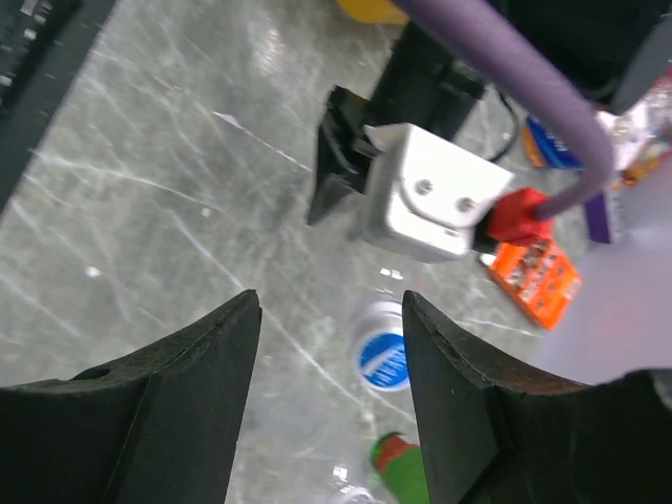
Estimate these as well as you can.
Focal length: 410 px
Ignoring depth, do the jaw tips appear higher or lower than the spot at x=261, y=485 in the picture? higher
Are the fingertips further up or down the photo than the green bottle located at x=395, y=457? up
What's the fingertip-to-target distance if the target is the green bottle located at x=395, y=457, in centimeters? 43.9 centimeters
